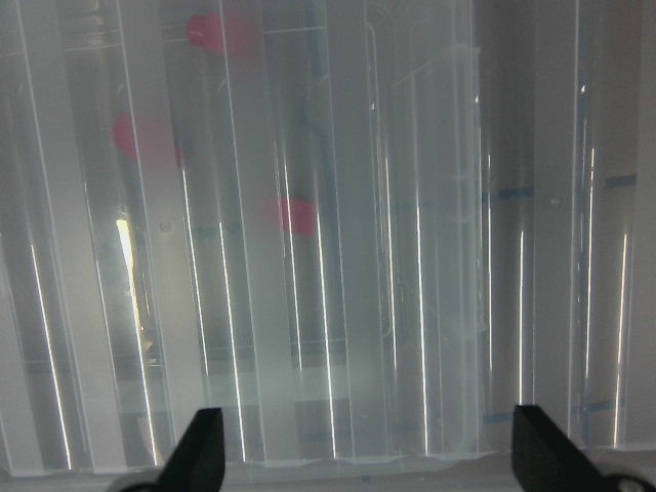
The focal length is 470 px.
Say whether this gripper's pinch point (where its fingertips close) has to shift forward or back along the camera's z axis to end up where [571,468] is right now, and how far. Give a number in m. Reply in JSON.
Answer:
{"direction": "back", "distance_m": 0.051}

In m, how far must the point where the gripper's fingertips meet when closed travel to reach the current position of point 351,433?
0.169

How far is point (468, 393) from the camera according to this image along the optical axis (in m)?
0.311

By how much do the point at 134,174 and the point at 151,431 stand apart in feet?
0.555

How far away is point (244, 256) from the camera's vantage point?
0.968 feet

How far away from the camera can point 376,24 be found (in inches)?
10.72

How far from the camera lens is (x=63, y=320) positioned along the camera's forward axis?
0.305m

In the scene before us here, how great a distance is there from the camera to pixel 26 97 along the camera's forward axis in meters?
0.281

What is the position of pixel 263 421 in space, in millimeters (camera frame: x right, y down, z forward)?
(-46, 118, 313)

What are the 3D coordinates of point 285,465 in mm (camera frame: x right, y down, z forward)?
(-33, 150, 318)

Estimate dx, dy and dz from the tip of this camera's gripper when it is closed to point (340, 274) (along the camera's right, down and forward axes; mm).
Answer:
(-7, -40, 138)

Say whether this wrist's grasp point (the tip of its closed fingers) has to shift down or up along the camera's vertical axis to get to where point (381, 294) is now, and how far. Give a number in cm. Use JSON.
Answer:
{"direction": "up", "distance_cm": 2.7}

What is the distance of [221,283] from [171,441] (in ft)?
0.377

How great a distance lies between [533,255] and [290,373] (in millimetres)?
175

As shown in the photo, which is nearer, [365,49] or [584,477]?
[584,477]

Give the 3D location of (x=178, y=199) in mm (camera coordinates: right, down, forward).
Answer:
(-95, -27, 289)

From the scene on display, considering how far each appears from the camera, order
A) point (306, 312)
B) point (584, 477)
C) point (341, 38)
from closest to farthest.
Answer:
point (584, 477)
point (341, 38)
point (306, 312)

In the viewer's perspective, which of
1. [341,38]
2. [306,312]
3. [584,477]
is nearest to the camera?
[584,477]

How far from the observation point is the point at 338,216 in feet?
0.955

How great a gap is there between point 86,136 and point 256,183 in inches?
4.15

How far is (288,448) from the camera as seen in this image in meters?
0.316

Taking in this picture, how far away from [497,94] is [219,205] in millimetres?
181

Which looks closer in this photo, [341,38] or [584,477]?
[584,477]

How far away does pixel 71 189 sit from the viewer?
0.289 meters

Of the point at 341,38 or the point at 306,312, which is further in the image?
the point at 306,312

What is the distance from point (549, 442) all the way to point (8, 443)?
354 mm

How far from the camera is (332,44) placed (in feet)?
0.899
